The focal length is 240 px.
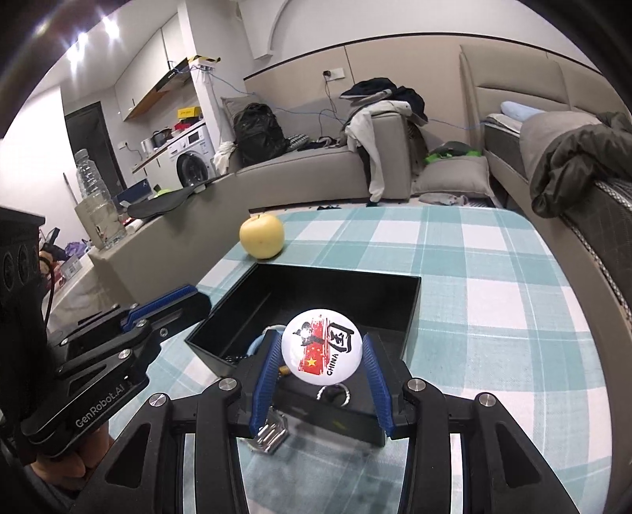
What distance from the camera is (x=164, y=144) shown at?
76.43 inches

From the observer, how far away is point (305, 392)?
19.3cm

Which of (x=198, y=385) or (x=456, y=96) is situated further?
(x=456, y=96)

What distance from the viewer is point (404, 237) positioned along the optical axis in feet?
1.198

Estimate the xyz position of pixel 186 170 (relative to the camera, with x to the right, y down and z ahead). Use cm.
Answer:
(-119.1, -81.9, 193.2)

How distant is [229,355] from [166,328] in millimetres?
122

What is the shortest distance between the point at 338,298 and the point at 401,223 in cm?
23.8

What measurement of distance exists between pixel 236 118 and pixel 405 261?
1.641 meters

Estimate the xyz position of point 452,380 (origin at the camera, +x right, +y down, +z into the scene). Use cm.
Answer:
(11.5, 10.3, 16.4)

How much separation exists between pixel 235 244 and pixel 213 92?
70.13 inches

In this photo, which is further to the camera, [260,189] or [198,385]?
[260,189]

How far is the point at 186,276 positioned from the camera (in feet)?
1.444

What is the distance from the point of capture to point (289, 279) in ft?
0.826

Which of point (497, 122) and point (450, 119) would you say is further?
point (450, 119)

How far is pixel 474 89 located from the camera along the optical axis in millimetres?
1106

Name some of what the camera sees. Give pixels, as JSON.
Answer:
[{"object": "black box", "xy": [411, 309]}]

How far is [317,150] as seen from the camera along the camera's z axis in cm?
140.3

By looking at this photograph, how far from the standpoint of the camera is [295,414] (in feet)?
0.526
